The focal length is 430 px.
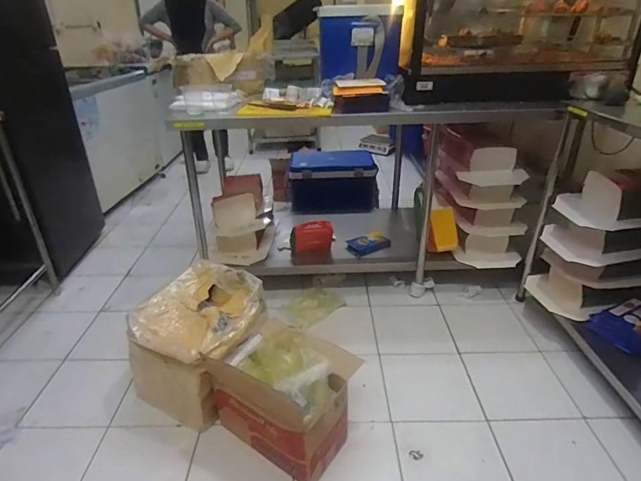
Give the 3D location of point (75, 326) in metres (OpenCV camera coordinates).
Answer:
(-0.999, 0.350, 1.726)

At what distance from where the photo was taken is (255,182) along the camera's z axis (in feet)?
6.773

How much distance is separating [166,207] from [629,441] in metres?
2.311

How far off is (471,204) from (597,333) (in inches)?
24.67

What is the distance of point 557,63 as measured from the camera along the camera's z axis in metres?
1.690

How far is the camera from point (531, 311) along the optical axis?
1.647 m

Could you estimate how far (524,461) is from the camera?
1191mm

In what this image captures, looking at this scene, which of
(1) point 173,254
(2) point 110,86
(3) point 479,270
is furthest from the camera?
(2) point 110,86

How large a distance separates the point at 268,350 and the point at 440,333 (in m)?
0.764

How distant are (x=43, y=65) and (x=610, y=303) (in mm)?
2242

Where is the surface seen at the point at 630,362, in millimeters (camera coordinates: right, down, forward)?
(968, 381, 1354)

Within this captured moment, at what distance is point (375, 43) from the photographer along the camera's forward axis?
148.8 centimetres

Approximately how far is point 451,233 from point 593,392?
70.3 cm

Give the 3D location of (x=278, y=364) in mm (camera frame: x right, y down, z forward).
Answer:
(-113, 334, 1151)

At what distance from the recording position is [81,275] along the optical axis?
78.45 inches

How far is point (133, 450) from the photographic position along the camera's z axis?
1.249 meters

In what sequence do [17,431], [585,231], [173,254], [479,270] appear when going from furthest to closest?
[173,254], [479,270], [585,231], [17,431]

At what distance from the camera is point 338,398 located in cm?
114.5

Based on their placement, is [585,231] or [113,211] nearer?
[585,231]

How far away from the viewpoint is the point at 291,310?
1.740m

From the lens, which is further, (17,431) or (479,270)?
(479,270)

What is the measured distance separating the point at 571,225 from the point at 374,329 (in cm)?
80.6

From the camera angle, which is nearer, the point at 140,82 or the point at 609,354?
the point at 609,354
